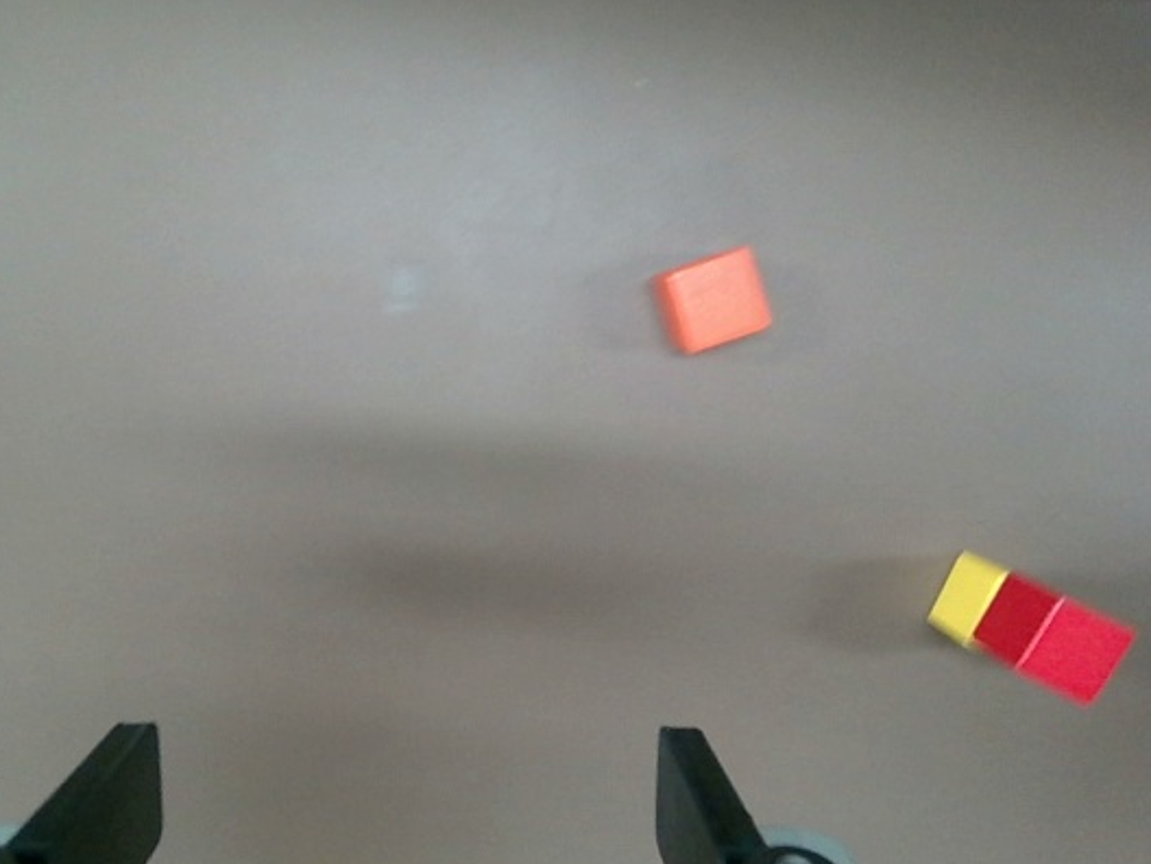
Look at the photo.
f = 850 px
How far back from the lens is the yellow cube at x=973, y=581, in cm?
53.7 cm.

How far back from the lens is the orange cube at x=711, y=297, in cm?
49.6 cm.

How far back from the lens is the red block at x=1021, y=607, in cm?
48.8 cm.

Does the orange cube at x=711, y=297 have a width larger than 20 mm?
Yes

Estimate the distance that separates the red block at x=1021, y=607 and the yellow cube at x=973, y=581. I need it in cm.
My estimate is 5.0 cm.

